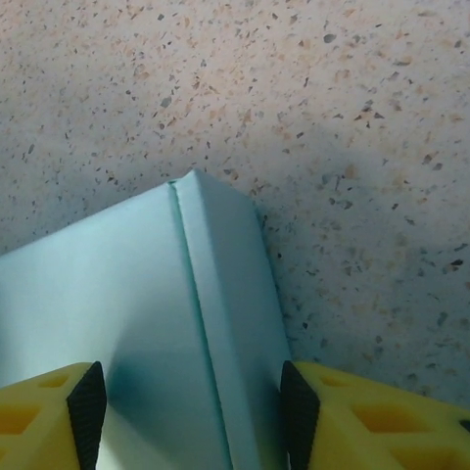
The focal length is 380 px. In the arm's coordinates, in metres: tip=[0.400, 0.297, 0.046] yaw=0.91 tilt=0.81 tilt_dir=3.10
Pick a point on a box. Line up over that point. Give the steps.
Box: pixel (116, 295)
Where the gripper would land: (191, 381)
Offset right in the image ≈ -0.017 m
Offset up in the image ≈ 0.021 m
Image right, in the arm's axes = (cos(yaw), sin(yaw)) = (cos(0.91), sin(0.91)) = (0.614, 0.790)
Image up, in the arm's axes = (-sin(yaw), cos(yaw)) = (-0.790, 0.614)
Move = offset right · image right + offset up · image up = -0.017 · (0.614, 0.790) + 0.021 · (-0.790, 0.614) = (-0.027, -0.001) m
Target = tip + move = (0.400, 0.297) + (-0.027, -0.001) = (0.373, 0.296) m
Length of the move = √((-0.027)² + (-0.001)²) = 0.027 m
Lined up before the move (within 0.02 m)? 0.027 ≥ 0.02, so no
